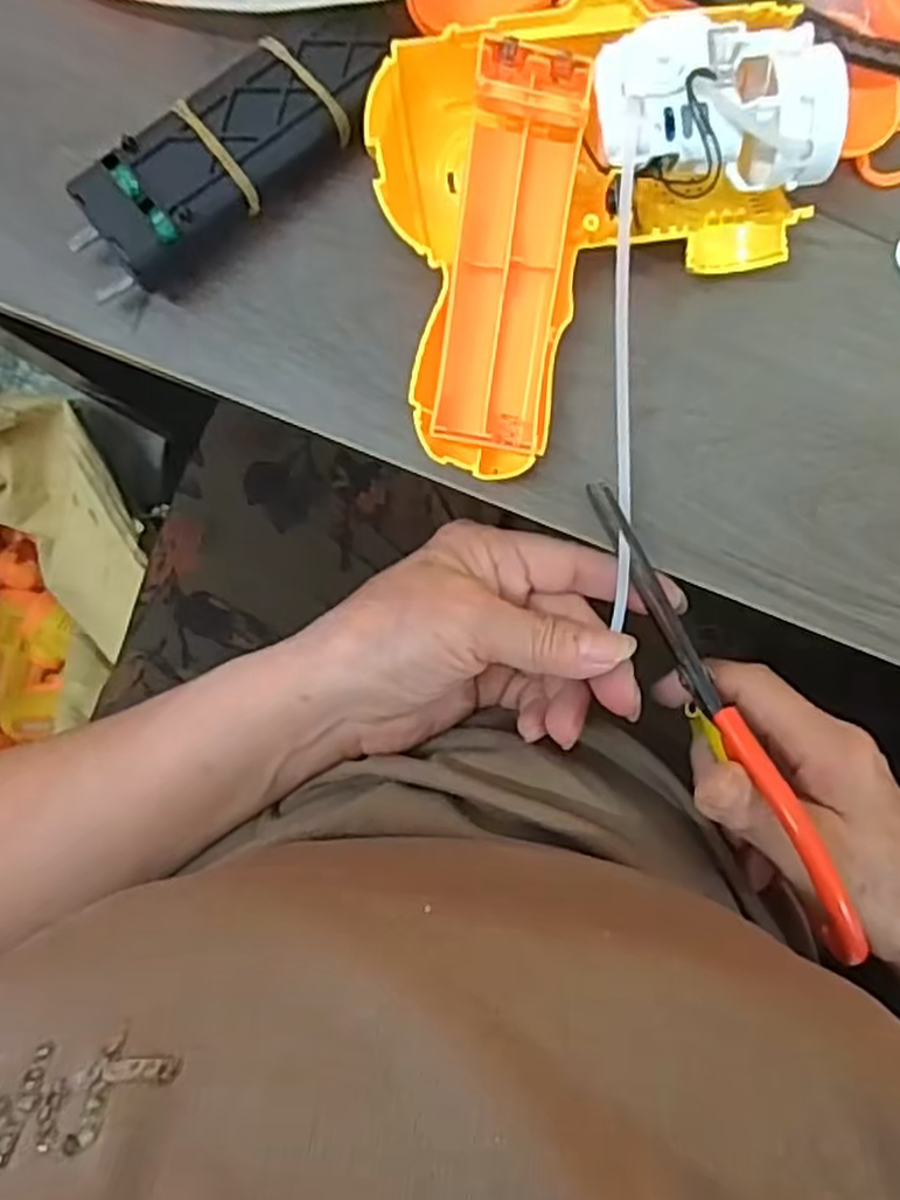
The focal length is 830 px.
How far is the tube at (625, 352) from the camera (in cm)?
26.1
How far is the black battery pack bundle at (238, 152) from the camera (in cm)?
25.3
